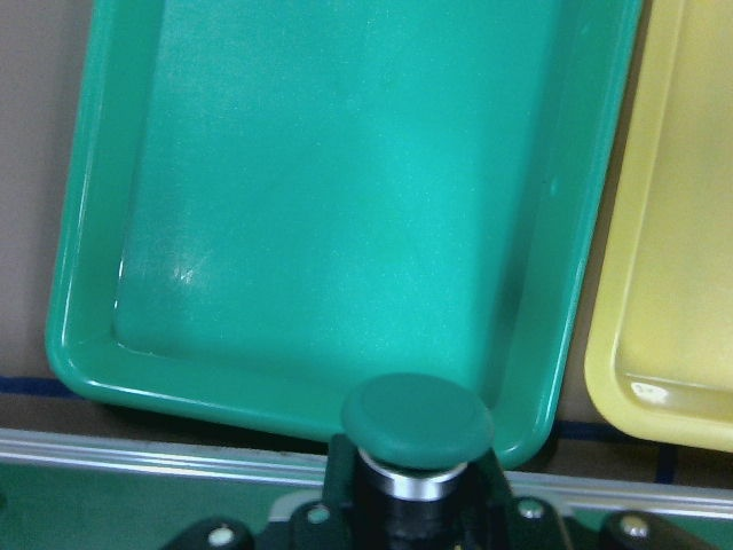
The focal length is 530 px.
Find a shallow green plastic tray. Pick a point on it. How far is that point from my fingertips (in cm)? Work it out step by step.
Where the fingertips would meet: pixel (408, 466), depth ≈ 16.0 cm
Shallow green plastic tray: pixel (326, 195), depth ≈ 27.5 cm
Forward = object depth − fingertip depth = 27.5 − 16.0 = 11.5 cm
Right of the fingertips ≈ -3.3 cm
Down from the fingertips ≈ -9.9 cm
Straight-line distance = √(forward² + right² + down²) = √(11.5² + (-3.3)² + (-9.9)²) = 15.5 cm
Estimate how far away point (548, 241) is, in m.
0.27
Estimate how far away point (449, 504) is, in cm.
11.6
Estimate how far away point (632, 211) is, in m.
0.25
